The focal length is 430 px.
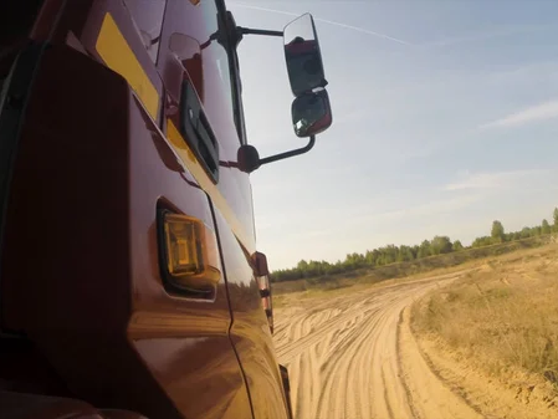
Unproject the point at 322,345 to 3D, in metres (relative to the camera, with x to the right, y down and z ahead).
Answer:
(0.94, 2.92, 9.24)

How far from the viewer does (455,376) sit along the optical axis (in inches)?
220

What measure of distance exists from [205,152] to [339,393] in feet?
17.0

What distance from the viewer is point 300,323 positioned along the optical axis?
13.2m

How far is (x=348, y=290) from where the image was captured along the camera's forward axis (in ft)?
80.7

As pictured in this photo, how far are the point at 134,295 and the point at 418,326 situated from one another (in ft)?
31.8

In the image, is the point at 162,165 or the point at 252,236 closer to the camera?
the point at 162,165

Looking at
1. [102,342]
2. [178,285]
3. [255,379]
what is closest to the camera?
[102,342]

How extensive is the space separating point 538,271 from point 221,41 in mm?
17780

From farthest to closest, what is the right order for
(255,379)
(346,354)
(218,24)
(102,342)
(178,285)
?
(346,354) > (218,24) > (255,379) > (178,285) > (102,342)

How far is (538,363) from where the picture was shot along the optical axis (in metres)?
4.93

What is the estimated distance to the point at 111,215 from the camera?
25.0 inches

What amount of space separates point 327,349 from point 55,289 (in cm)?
857

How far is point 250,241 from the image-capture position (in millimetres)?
2462

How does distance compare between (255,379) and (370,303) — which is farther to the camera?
(370,303)

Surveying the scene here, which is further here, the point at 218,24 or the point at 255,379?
the point at 218,24

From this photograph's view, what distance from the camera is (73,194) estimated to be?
642mm

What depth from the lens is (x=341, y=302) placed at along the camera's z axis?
17948mm

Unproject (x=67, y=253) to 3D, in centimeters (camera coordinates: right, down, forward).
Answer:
(-29, 6, 62)

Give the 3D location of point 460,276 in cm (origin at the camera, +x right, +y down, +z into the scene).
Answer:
(930, 345, 2149)

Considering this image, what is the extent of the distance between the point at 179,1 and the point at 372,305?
15372mm

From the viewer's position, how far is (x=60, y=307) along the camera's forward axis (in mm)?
608

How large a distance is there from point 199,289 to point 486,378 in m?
5.46
